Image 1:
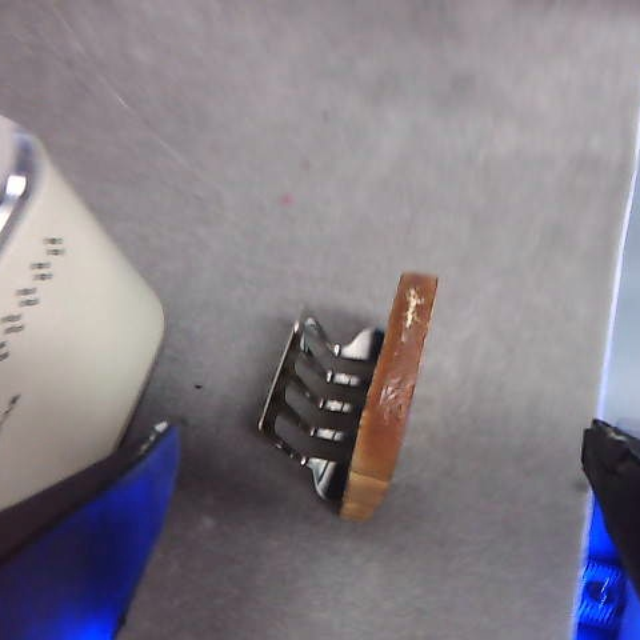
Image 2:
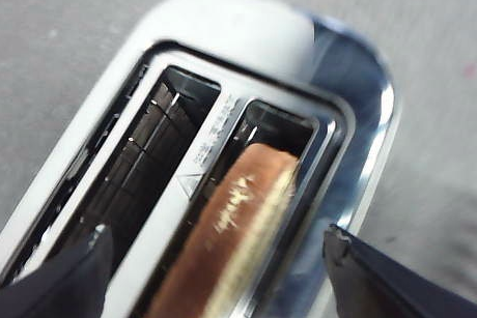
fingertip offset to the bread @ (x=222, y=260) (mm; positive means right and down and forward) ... [1, 29, 34]
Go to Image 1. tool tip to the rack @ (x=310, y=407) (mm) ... 268
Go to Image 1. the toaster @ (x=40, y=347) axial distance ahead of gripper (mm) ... 147
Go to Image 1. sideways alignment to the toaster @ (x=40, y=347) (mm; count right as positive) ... -160
